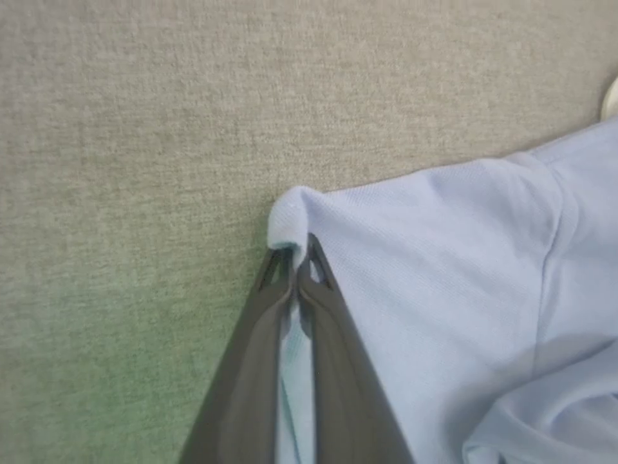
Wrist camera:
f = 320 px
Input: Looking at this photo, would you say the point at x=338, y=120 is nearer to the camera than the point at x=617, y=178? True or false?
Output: True.
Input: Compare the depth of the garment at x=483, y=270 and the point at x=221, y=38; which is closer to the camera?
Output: The point at x=221, y=38.
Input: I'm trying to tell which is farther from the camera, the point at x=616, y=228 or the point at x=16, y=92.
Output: The point at x=616, y=228.
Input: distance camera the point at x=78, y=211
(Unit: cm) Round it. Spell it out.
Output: Nine centimetres.
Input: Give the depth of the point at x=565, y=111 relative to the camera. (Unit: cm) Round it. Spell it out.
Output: Sixteen centimetres.
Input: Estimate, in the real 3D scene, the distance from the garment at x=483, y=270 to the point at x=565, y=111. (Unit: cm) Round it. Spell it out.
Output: Nine centimetres.
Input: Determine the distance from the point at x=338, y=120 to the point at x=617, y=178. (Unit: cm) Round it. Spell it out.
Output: Fifteen centimetres.
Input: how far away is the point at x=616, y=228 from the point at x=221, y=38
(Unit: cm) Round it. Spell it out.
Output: Nineteen centimetres.
